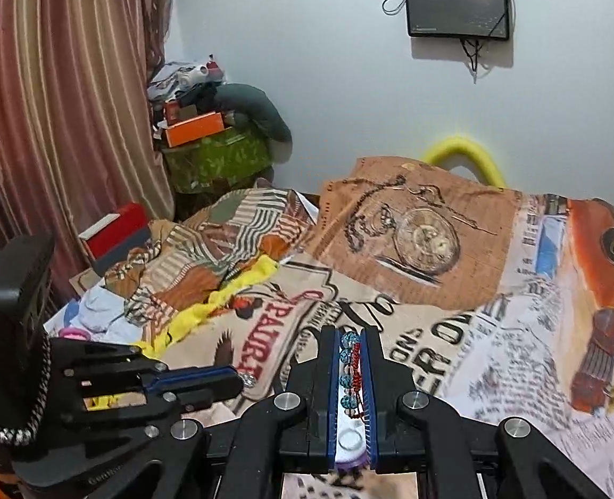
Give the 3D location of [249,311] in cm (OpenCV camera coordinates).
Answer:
(-7.8, 8.3, 43.5)

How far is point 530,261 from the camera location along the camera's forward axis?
1.725 ft

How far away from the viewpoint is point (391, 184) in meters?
0.63

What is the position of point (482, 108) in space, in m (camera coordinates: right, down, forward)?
(0.682, -0.569, 1.083)

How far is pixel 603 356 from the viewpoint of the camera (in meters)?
0.29

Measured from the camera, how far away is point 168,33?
1693 millimetres

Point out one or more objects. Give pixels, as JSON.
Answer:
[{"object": "blue-bead bracelet", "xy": [348, 365]}]

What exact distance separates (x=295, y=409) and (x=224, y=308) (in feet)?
1.33

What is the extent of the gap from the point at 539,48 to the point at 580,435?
1.25 metres

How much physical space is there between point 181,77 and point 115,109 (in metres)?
0.40

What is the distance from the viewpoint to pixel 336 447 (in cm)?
7.1

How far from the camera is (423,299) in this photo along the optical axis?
511mm

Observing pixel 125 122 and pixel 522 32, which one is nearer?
pixel 522 32

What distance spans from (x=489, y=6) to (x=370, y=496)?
1.34 metres

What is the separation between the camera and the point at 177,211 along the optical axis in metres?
1.84

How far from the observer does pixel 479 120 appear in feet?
3.67

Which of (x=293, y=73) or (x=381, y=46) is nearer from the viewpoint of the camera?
(x=381, y=46)

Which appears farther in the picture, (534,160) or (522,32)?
(534,160)
